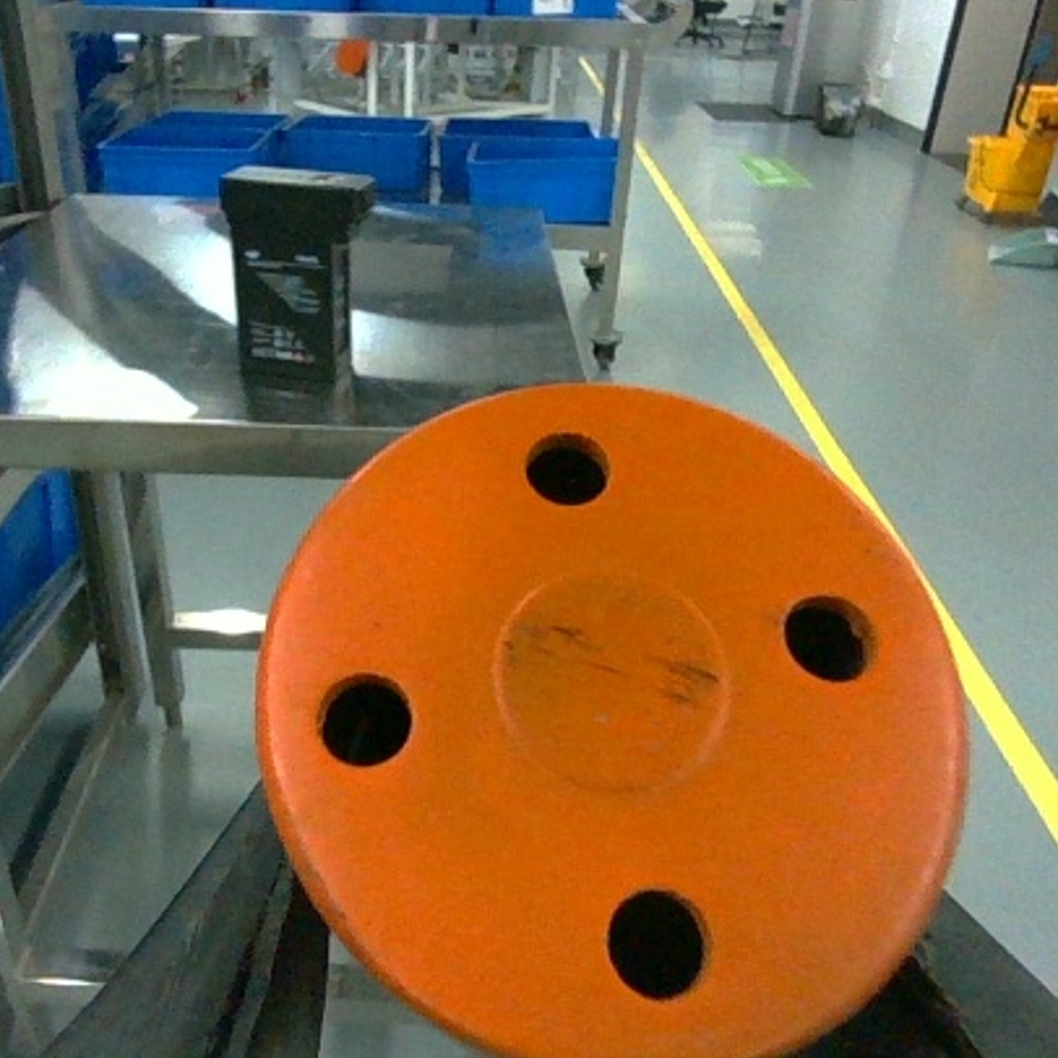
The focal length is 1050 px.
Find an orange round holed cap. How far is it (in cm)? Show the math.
Pixel: (613, 728)
Endpoints: (270, 620), (952, 847)
Span in pixels = sqrt((952 - 270)**2 + (847 - 620)**2) = 719 px
True span ~ 4.4 cm
Depth = focal length * true span / span in pixels = 1050 * 4.4 / 719 = 6.4 cm
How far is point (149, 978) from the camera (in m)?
0.07
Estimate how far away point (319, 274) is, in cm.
70.5
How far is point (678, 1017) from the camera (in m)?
0.06
